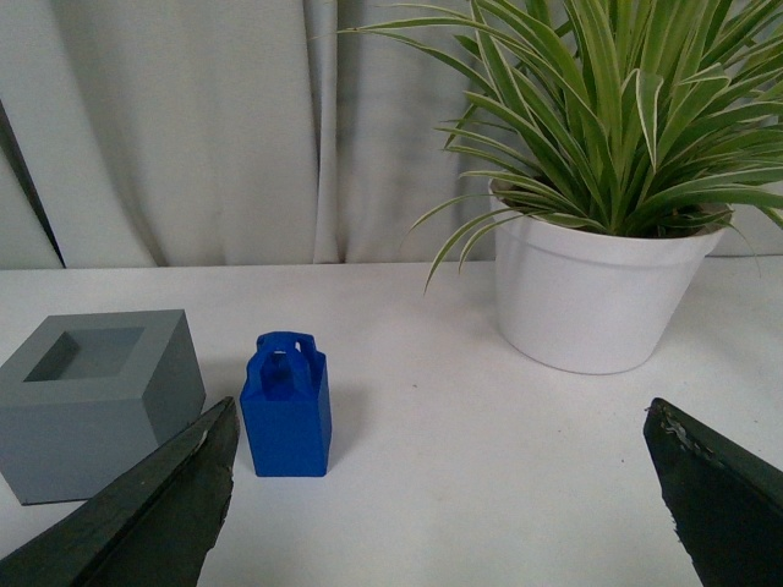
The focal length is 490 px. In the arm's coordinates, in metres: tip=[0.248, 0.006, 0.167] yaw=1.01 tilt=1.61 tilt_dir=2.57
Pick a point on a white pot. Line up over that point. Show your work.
White pot: pixel (600, 294)
Where the gripper would land: below the image
Offset right in the image ≈ 0.146 m
Offset up in the image ≈ 0.242 m
Image right, in the arm's axes = (cos(yaw), sin(yaw)) = (cos(1.01), sin(1.01)) = (0.532, 0.847)
Image up, in the arm's axes = (-sin(yaw), cos(yaw)) = (-0.847, 0.532)
Move = offset right × image right + offset up × image up = 0.146 × (0.532, 0.847) + 0.242 × (-0.847, 0.532) = (-0.127, 0.252) m
New position = tip + move = (0.248, 0.006) + (-0.127, 0.252) = (0.121, 0.258) m
Distance to move = √((-0.127)² + 0.252²) = 0.282 m
Lined up to begin with (within 0.02 m)? 0.282 ≥ 0.02, so no
